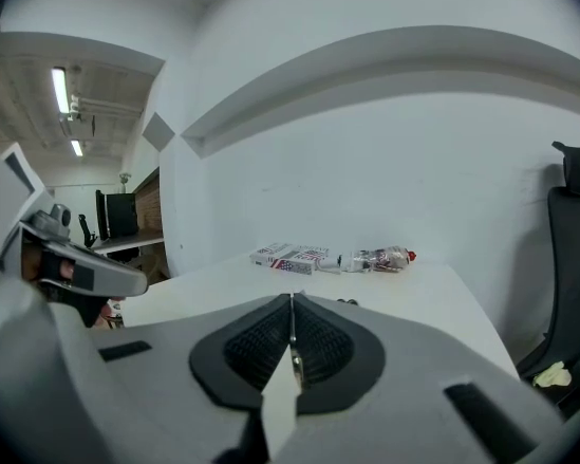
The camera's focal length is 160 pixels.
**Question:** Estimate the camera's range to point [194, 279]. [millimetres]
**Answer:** 467

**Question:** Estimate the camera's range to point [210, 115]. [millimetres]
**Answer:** 680

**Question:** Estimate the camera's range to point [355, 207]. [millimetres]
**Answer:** 529

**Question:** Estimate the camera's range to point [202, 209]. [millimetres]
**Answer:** 1013

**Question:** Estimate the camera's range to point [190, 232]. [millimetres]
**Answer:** 959

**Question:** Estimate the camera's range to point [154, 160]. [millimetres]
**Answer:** 1315

